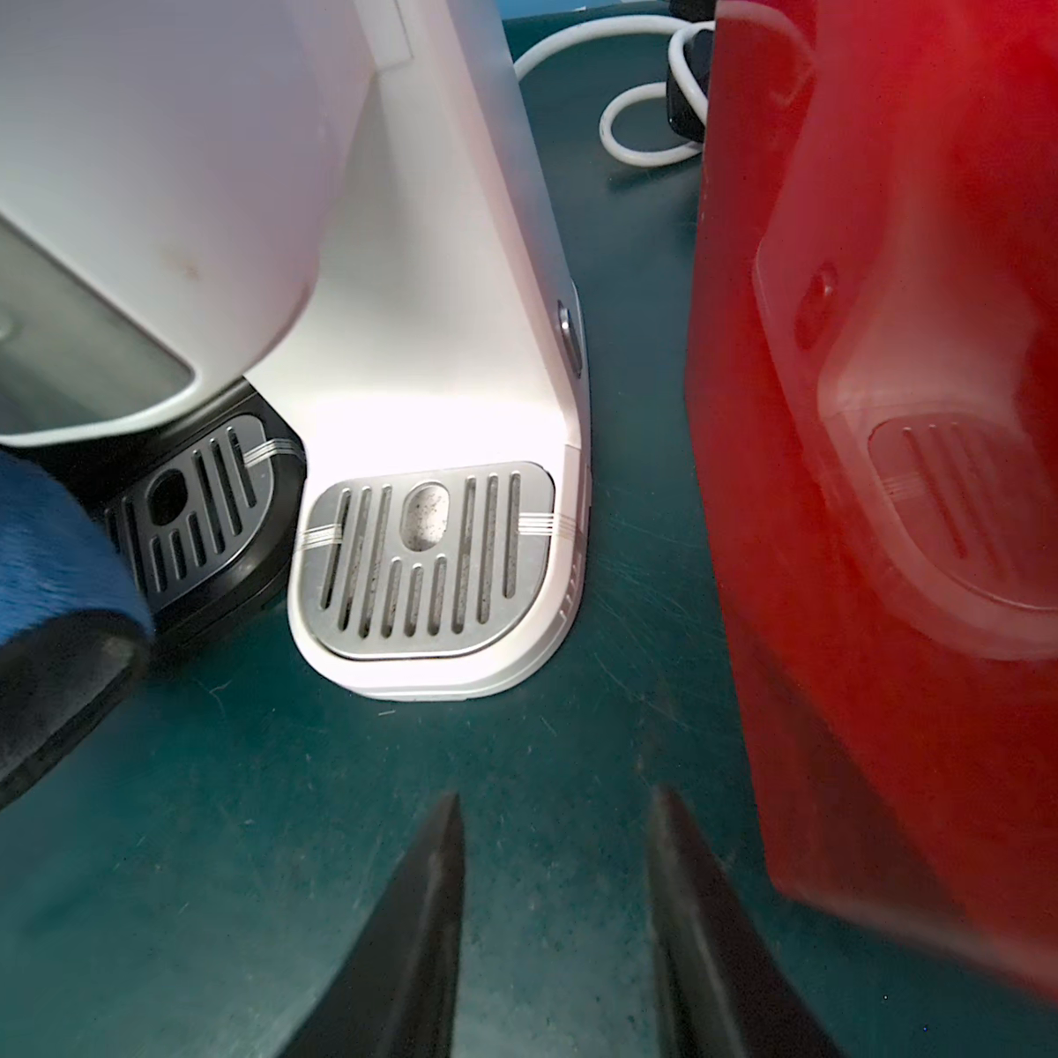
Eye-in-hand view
(1) Which half of the picture (right or left) would you mask so that the part of the blue cloth at [22, 563] disappears?
Solution: left
(2) Suppose the arm on whichever side of the frame is closer handles the blue cloth at [22, 563]. Is that the left-side arm?
Solution: yes
